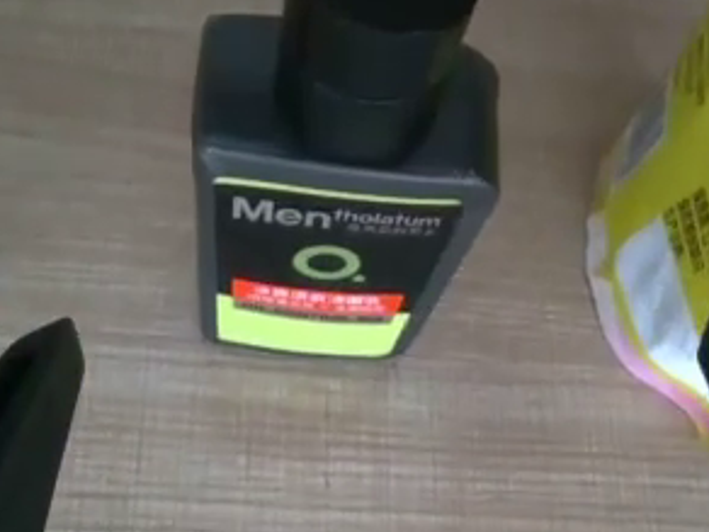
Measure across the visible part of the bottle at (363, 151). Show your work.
Real size ≈ 5.9 cm
Endpoints: (195, 151), (496, 151)
Size in the image = 496 - 195 = 301 px
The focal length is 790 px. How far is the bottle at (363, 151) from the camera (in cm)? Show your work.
Depth = focal length × real size / size in the image = 790 × 5.9 / 301 = 15.5 cm
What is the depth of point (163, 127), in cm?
26.6
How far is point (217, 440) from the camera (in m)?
0.23
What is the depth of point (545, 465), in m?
0.25
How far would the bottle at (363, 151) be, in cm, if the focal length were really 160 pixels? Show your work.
Depth = focal length × real size / size in the image = 160 × 5.9 / 301 = 3.1 cm
